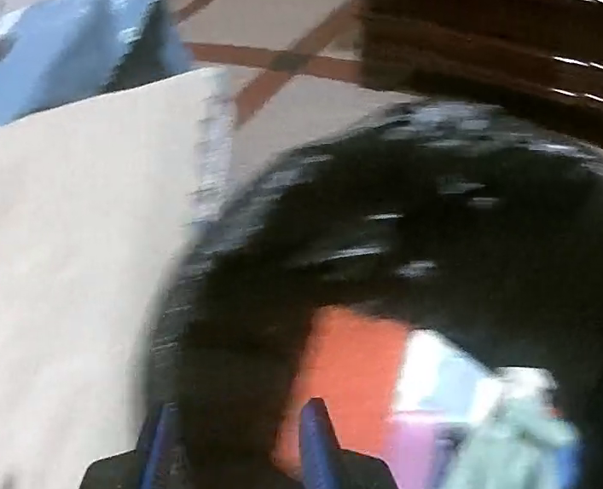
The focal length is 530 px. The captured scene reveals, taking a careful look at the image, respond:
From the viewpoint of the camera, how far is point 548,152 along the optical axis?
31.1cm

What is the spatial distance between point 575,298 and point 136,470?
1.017 feet

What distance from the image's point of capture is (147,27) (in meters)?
0.980

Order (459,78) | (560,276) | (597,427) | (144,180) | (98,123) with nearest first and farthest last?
(597,427) → (560,276) → (144,180) → (98,123) → (459,78)

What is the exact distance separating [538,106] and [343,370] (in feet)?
3.471

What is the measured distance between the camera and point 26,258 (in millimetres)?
386

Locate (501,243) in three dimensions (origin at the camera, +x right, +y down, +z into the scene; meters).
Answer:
(0.138, -0.002, 0.343)

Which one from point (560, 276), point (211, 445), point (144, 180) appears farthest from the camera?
point (144, 180)

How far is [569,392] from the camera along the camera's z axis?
1.041 feet

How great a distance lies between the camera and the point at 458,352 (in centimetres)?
36.8

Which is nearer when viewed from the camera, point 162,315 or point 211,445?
point 211,445

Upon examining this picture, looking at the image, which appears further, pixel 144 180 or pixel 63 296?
pixel 144 180

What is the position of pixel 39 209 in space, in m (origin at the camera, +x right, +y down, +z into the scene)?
(-0.232, -0.035, 0.428)

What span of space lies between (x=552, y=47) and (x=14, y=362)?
1.118m

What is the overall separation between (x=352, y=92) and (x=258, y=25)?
643mm

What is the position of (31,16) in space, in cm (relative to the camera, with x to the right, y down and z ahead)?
(-54.0, -48.6, 90.9)

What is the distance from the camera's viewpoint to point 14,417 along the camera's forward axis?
0.938 feet

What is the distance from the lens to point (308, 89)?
141.4cm

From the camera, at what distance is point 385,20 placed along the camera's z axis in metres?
1.183

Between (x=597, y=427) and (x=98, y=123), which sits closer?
(x=597, y=427)

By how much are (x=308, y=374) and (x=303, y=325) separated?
36mm

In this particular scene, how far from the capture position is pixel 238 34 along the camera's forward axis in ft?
5.807

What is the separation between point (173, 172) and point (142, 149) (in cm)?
4.8
